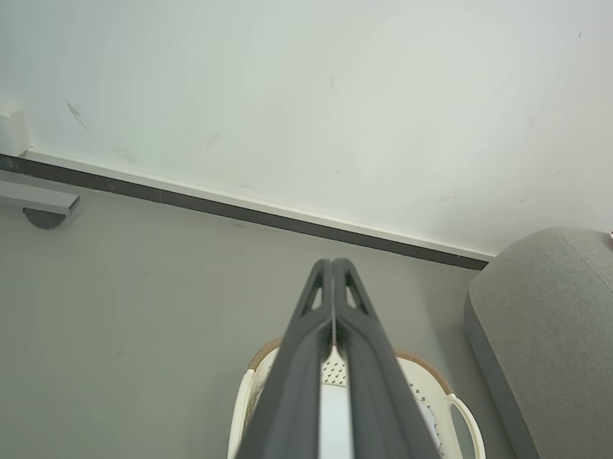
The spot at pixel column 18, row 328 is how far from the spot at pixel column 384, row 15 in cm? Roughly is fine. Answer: 78
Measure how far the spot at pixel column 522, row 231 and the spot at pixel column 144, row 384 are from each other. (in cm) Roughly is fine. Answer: 95
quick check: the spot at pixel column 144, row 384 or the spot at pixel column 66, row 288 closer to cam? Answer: spot at pixel column 144, row 384
